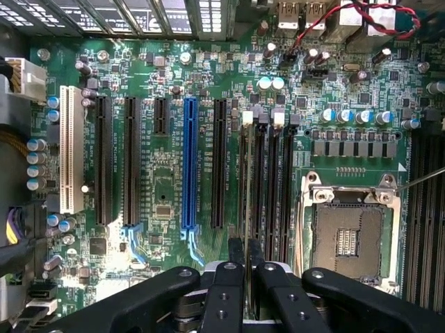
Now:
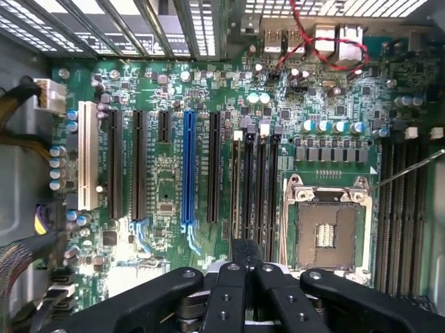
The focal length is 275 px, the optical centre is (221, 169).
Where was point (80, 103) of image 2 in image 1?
[61, 87]
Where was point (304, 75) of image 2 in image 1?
[325, 56]
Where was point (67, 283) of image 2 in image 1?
[47, 299]
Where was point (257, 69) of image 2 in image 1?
[270, 48]
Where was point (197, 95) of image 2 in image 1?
[199, 80]
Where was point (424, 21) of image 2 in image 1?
out of view
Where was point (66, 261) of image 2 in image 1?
[46, 274]
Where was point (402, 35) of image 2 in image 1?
[440, 7]
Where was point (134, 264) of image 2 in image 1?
[126, 276]
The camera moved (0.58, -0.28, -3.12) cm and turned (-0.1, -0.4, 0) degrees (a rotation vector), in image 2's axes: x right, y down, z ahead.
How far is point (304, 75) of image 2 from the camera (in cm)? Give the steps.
Same point in image 1: (325, 56)
Lens distortion: small
Corrected for the turn = (325, 56) rotated by (0.1, 0.4, 0) degrees = (327, 55)
Parallax in x = 327 − 304 = 23 px
Pixels from centre = 327 − 221 = 106 px
Depth = (focal length × move right − pixels from centre × move ahead) ÷ parallax = (275 × 0.58 − 106 × (-3.12)) ÷ 23 = (159.5 − (-330.72)) ÷ 23 = 490.22 ÷ 23 = 21.3 cm
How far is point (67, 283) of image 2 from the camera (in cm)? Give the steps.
Same point in image 1: (47, 299)
Lens distortion: small
Corrected for the turn = (47, 299) rotated by (0.1, 0.4, 0) degrees = (50, 298)
Parallax in x = 50 − 67 = -17 px
Pixels from centre = 50 − 221 = -171 px
Depth = (focal length × move right − pixels from centre × move ahead) ÷ parallax = (275 × 0.58 − (-171) × (-3.12)) ÷ (-17) = (159.5 − 533.52) ÷ (-17) = -374.02 ÷ (-17) = 22.0 cm
